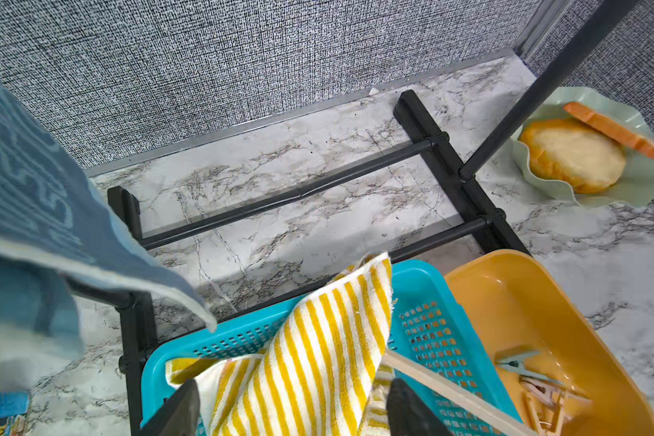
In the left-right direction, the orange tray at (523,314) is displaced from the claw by 33.3cm to the right.
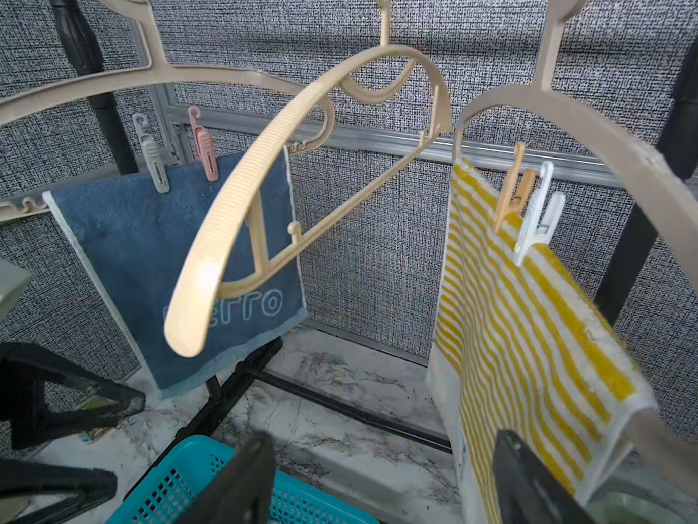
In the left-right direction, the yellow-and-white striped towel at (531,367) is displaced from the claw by 10.0cm to the right.
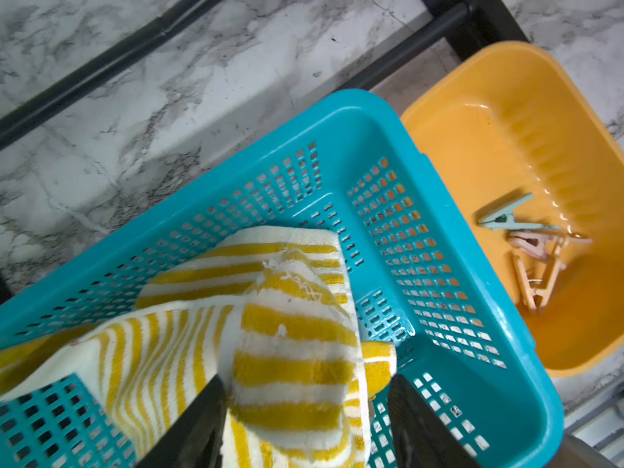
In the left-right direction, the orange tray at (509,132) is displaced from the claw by 20.7cm to the right.
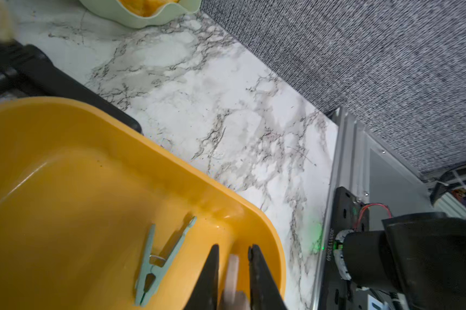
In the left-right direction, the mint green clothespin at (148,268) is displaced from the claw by 7.1cm to the left.
